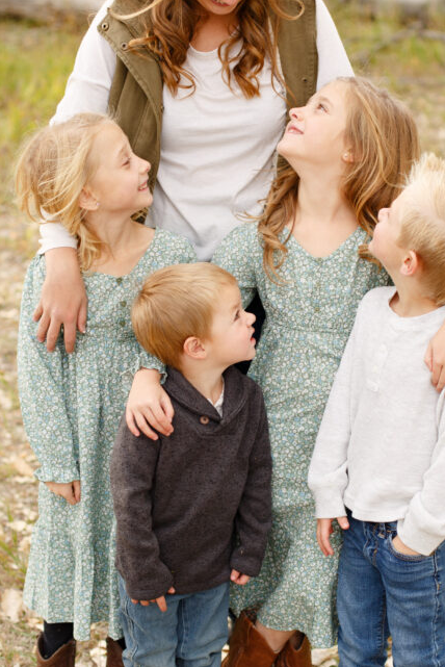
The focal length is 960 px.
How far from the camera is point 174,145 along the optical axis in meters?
2.65

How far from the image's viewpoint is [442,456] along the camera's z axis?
2202 mm

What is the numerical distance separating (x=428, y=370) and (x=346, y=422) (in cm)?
27

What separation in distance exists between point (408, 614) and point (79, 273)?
1181 mm

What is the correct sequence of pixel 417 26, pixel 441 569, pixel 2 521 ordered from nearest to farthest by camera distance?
1. pixel 441 569
2. pixel 2 521
3. pixel 417 26

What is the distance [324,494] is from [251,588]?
1.46 feet

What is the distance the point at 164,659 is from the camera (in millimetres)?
2526

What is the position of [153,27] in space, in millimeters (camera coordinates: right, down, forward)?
(-181, -800, 2522)

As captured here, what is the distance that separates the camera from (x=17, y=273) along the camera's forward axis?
6213 millimetres

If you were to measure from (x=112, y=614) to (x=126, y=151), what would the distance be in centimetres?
124

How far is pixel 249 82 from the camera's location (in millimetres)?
2582

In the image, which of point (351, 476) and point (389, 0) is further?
point (389, 0)

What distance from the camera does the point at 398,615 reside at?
7.73 ft

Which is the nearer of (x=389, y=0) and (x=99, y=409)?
(x=99, y=409)

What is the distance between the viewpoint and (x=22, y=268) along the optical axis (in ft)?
20.5

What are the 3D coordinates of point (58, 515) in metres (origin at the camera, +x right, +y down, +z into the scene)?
(-0.45, 0.50, 2.64)

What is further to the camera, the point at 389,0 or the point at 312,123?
the point at 389,0

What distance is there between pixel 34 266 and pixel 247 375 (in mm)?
637

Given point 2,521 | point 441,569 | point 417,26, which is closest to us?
point 441,569

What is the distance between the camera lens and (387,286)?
2454 millimetres

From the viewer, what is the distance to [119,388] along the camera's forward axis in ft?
8.29

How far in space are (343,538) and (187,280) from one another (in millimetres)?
794

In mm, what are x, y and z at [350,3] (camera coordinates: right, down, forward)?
(1230, -3155, 9202)
